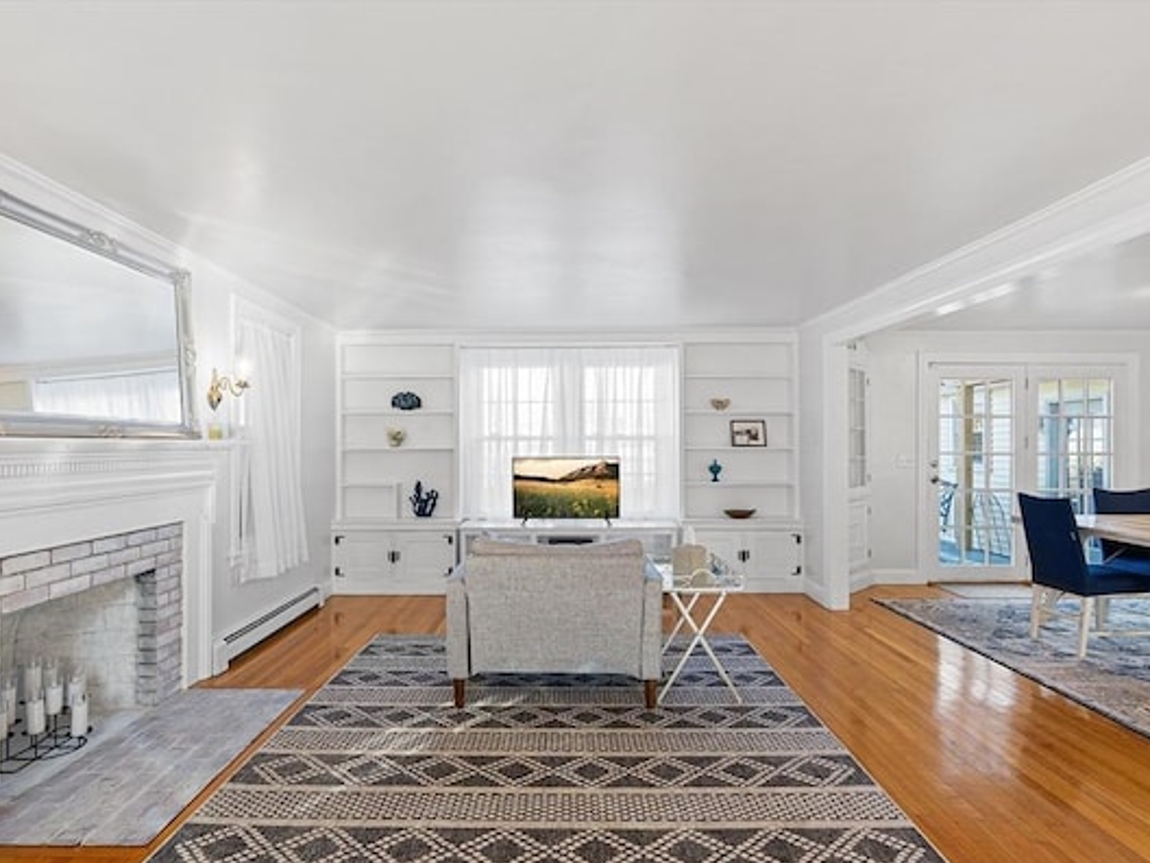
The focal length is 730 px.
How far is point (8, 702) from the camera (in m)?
3.053
